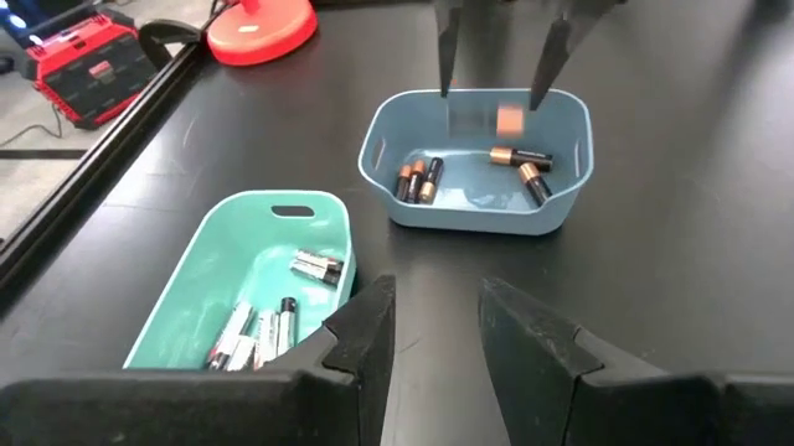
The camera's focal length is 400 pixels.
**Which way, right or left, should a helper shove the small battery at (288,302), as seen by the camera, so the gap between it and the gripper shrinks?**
right

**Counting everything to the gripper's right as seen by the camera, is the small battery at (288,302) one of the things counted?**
no

